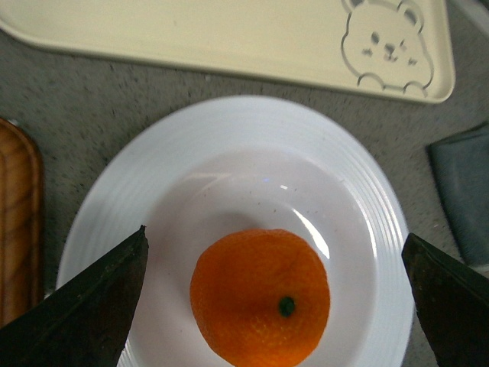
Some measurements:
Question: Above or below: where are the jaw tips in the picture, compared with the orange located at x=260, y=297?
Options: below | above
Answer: above

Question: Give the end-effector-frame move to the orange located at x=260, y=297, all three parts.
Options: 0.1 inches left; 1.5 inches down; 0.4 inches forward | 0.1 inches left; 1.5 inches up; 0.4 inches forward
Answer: 0.1 inches left; 1.5 inches down; 0.4 inches forward

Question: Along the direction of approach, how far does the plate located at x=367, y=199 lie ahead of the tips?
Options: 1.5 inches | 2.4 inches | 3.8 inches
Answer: 3.8 inches

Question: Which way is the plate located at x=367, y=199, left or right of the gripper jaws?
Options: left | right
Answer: right

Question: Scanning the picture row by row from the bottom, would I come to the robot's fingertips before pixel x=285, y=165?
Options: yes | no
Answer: yes

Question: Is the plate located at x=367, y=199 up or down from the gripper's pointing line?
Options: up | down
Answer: down

